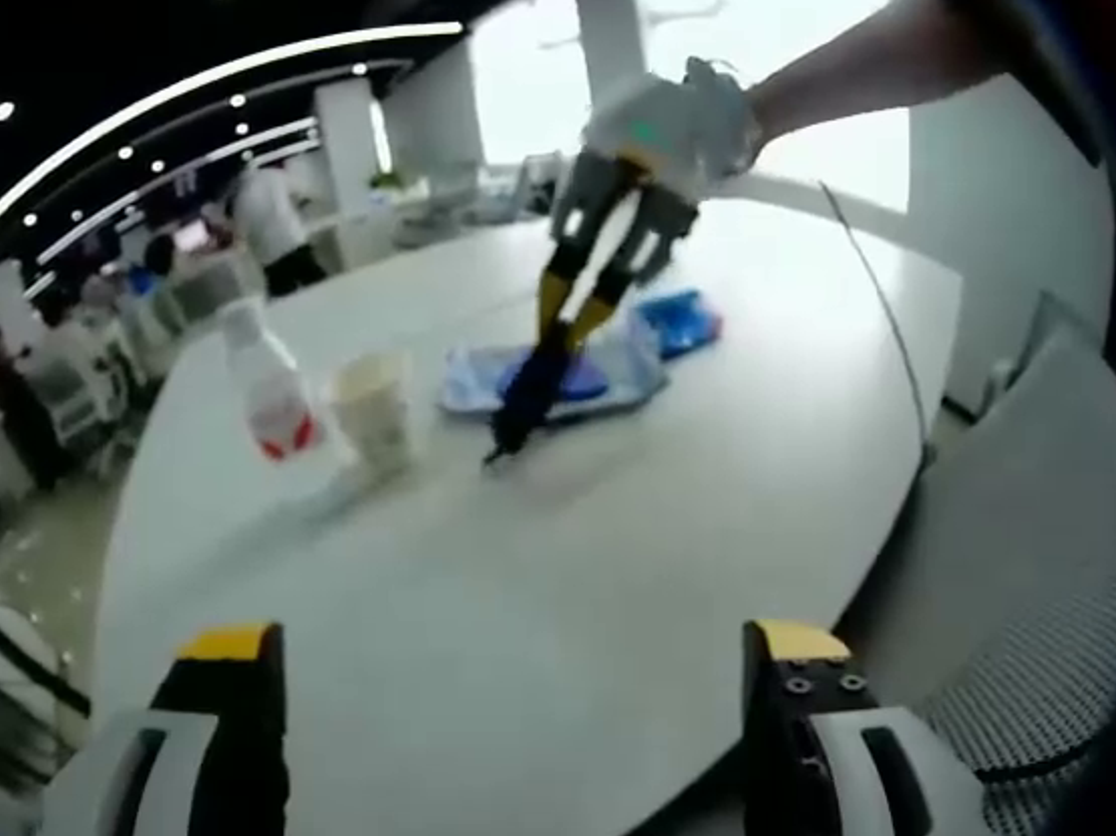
how long is the thing, the cup -> About 3.9 inches.
